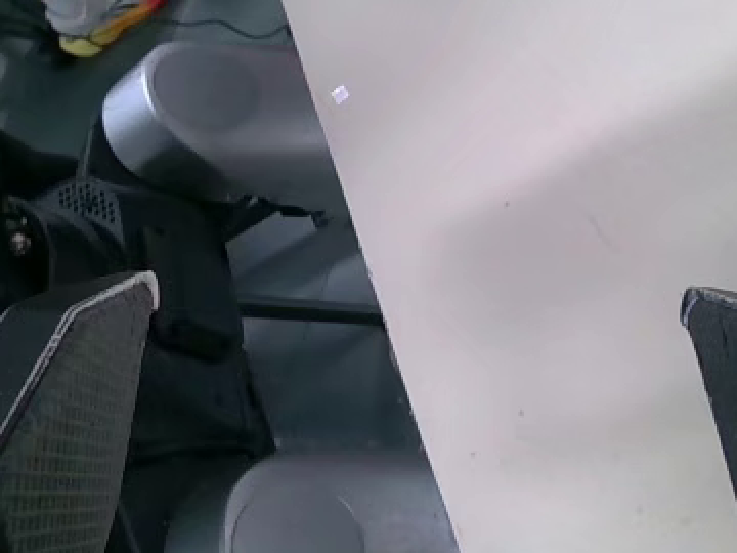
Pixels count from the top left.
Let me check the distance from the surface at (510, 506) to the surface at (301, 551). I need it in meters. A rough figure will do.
Roughly 0.17 meters.
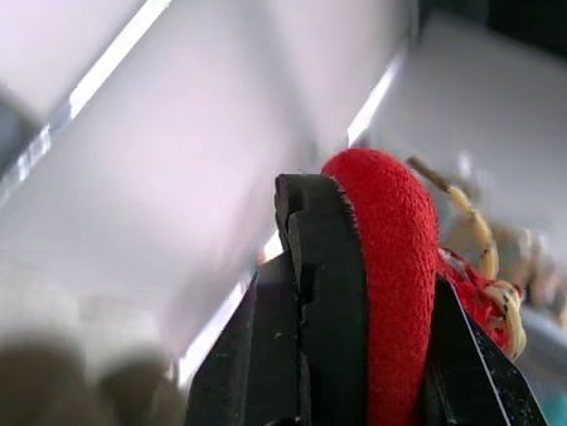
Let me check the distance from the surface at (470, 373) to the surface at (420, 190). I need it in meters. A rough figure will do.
Roughly 0.03 meters.
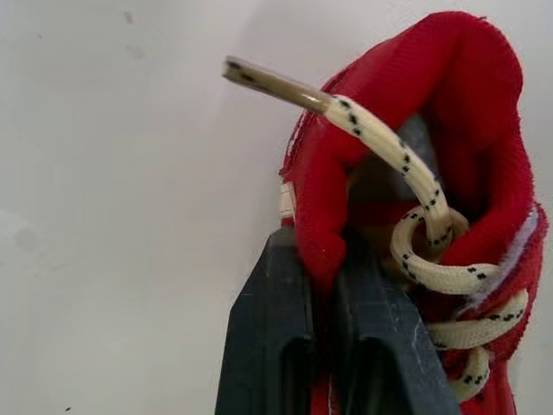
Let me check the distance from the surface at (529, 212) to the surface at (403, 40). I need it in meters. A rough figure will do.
Roughly 0.04 meters.
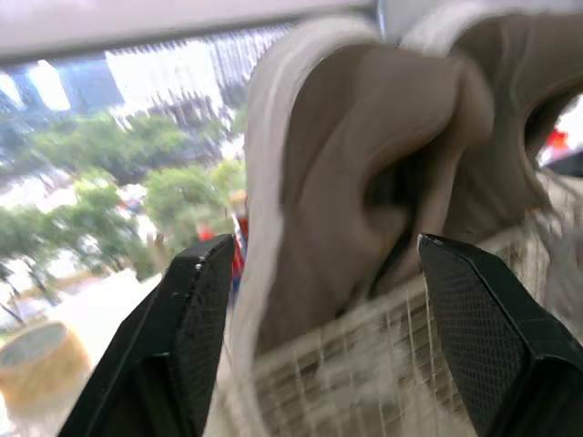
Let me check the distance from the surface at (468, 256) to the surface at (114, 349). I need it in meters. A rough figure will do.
Roughly 0.07 meters.
